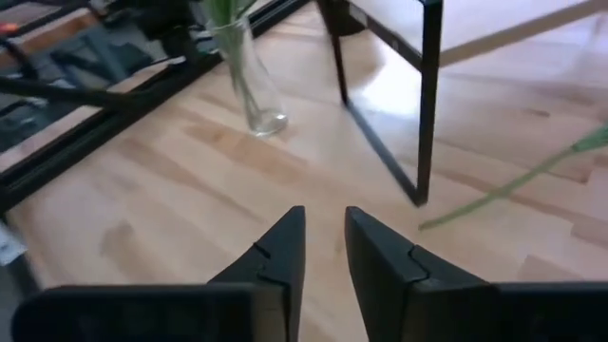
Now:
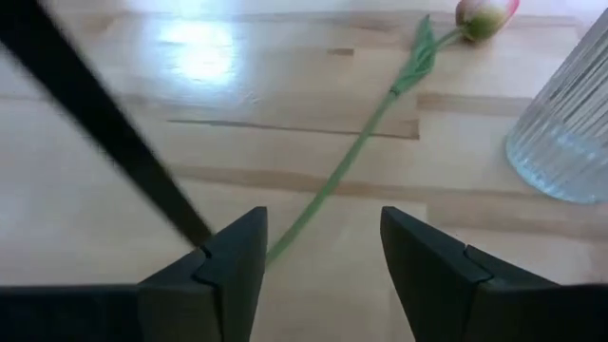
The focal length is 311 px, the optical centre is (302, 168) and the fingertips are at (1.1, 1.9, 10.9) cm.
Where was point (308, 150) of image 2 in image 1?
[491, 168]
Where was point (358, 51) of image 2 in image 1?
[553, 116]
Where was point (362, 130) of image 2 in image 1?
[536, 167]
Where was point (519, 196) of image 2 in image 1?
out of view
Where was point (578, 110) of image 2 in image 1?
out of view
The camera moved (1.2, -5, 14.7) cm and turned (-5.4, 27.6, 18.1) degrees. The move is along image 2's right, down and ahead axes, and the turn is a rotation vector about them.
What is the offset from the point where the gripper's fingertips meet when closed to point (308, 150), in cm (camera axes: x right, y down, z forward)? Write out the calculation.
In image 1: (491, 168)
Lens distortion: small
Without the rotation = (491, 168) rotated by (5.4, -27.6, -18.1) degrees = (313, 111)
Shift in y = 111 − 150 = -39 px
Pixels from centre = 111 − 168 = -57 px
Depth = (focal length × move down − pixels from centre × move ahead) ÷ shift = (311 × (-5) − (-57) × 14.7) ÷ (-39) = (-1555 − (-837.9)) ÷ (-39) = -717.1 ÷ (-39) = 18.4 cm
Right of the camera = (x − centre x) × depth ÷ focal length = (308 − 302) × 18.4 ÷ 311 = 0.4 cm
Down from the camera = (y − centre y) × depth ÷ focal length = (150 − 168) × 18.4 ÷ 311 = -1.1 cm
From the fingertips = (right, down, depth) − fingertips = (0.4, -1.1, 18.4) − (1.1, 1.9, 10.9) = (-0.7, -3.0, 7.5) cm
Would closing now pinch that exact spot? no
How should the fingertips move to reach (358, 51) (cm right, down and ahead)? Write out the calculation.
In image 1: (553, 116)
Lens distortion: small, but there's too little parallax to triangulate reliably
Depth by eye ≈ 24.0 cm
Right of the camera = (x − centre x) × depth ÷ focal length = (358 − 302) × 24.0 ÷ 311 = 4.3 cm
Down from the camera = (y − centre y) × depth ÷ focal length = (51 − 168) × 24.0 ÷ 311 = -9.0 cm
From the fingertips = (right, down, depth) − fingertips = (4.3, -9.0, 24.0) − (1.1, 1.9, 10.9) = (3.2, -10.9, 13.1) cm
Would closing now pinch that exact spot? no
